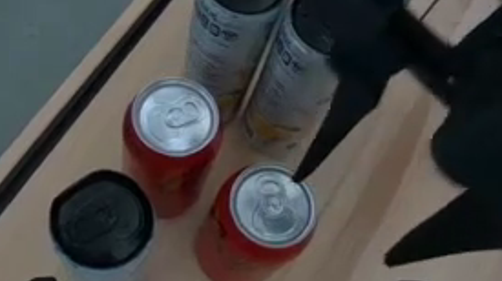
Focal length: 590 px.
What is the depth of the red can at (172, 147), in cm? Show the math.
Physical span ≈ 6.1 cm
Edge pixels: (122, 126), (211, 164)
Span in the image = √((211 − 122)² + (164 − 126)²) = 97 px
Depth = focal length × physical span / span in the image = 590 × 6.1 / 97 = 37.1 cm
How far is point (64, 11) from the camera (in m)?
1.536
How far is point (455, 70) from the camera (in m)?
0.237
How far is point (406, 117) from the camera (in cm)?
58.2
